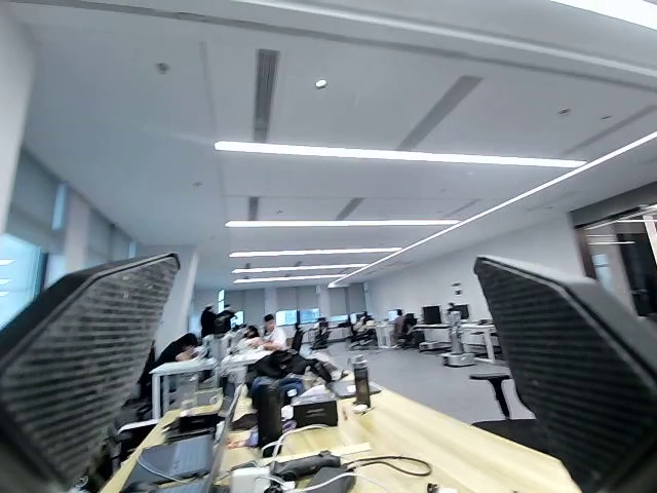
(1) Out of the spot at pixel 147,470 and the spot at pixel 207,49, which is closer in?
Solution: spot at pixel 147,470
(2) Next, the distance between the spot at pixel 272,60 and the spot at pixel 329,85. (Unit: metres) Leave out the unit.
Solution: 0.40
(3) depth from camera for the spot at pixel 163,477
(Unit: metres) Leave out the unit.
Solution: 0.81
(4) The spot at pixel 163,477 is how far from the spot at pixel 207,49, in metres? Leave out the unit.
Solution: 1.94
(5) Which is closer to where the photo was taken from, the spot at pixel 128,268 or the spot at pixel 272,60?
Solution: spot at pixel 128,268
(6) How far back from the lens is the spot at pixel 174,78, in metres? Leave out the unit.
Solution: 1.85
